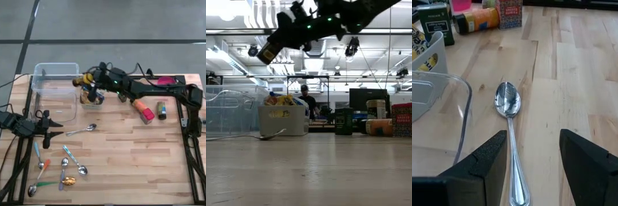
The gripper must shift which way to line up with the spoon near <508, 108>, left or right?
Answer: left
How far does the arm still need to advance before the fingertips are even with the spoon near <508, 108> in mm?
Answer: ~149 mm
